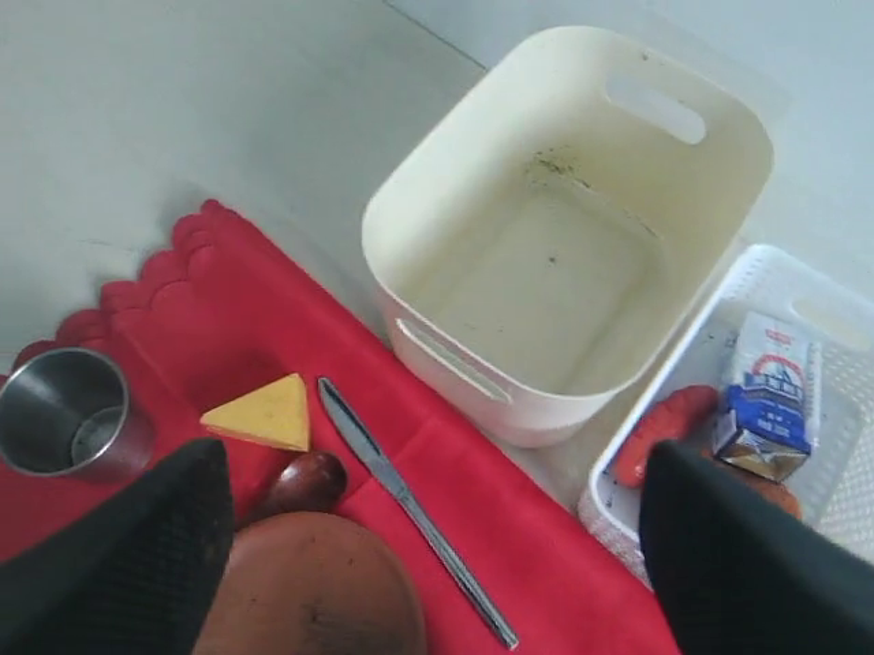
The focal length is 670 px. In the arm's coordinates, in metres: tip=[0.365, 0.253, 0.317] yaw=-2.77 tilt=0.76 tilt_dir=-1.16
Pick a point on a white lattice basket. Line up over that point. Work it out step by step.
White lattice basket: at (818, 314)
Where the gripper would land: (442, 561)
Gap right in the image: about 0.249 m
Gap up in the image: about 0.155 m
Image right, in the arm's axes = (cos(yaw), sin(yaw)) = (cos(-2.77), sin(-2.77)) = (-0.932, -0.363)
Image up, in the arm's axes = (-sin(yaw), cos(yaw)) = (0.363, -0.932)
Move = gap right * image right + gap up * image up = 0.249 * (-0.932, -0.363) + 0.155 * (0.363, -0.932) = (-0.176, -0.235) m
New position = tip + move = (0.365, 0.253) + (-0.176, -0.235) = (0.189, 0.018) m
Length of the move = sqrt((-0.176)^2 + (-0.235)^2) = 0.294 m
Lined up before moving (within 0.02 m)? 0.294 >= 0.02, so no
